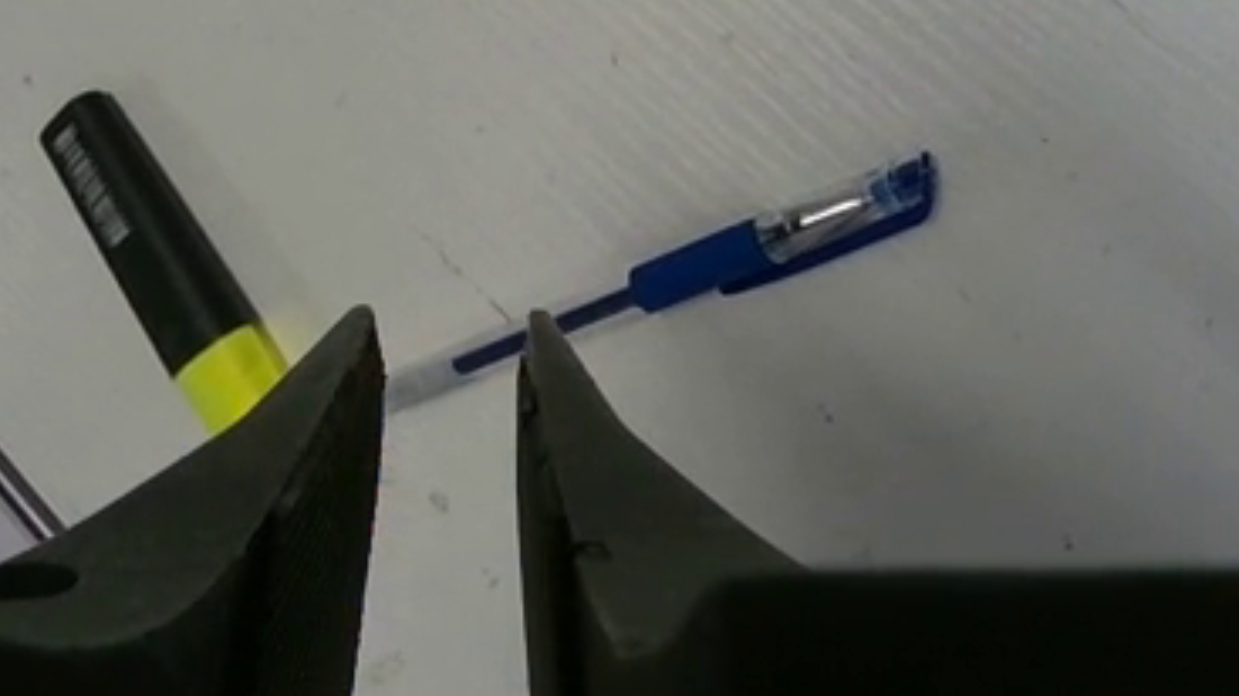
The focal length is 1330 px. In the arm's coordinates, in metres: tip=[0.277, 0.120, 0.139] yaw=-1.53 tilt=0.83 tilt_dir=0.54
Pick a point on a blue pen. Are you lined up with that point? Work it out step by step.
Blue pen: pixel (768, 248)
Going straight down, the gripper lands at: (776, 172)
Gap right in the picture ≈ 0.001 m
Gap up in the picture ≈ -0.014 m
Picture right, in the arm's axes = (cos(yaw), sin(yaw)) = (cos(-1.53), sin(-1.53)) = (0.041, -0.999)
Picture up, in the arm's axes = (-sin(yaw), cos(yaw)) = (0.999, 0.041)
Move = gap right × picture right + gap up × picture up = 0.001 × (0.041, -0.999) + (-0.014) × (0.999, 0.041) = (-0.014, -0.002) m
Goal = tip + move = (0.277, 0.120) + (-0.014, -0.002) = (0.263, 0.118) m
Distance to move = √((-0.014)² + (-0.002)²) = 0.014 m
Lined up (within 0.02 m)? 0.014 < 0.02, so yes
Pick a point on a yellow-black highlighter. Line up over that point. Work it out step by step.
Yellow-black highlighter: pixel (207, 332)
Going straight down, the gripper lands at: (776, 172)
Gap right in the picture ≈ -0.135 m
Gap up in the picture ≈ -0.050 m
Picture right, in the arm's axes = (cos(yaw), sin(yaw)) = (cos(-1.53), sin(-1.53)) = (0.041, -0.999)
Picture up, in the arm's axes = (-sin(yaw), cos(yaw)) = (0.999, 0.041)
Move = gap right × picture right + gap up × picture up = -0.135 × (0.041, -0.999) + (-0.050) × (0.999, 0.041) = (-0.055, 0.133) m
Goal = tip + move = (0.277, 0.120) + (-0.055, 0.133) = (0.222, 0.253) m
Distance to move = √((-0.055)² + 0.133²) = 0.144 m
Lined up before the move (within 0.02 m)? 0.144 ≥ 0.02, so no
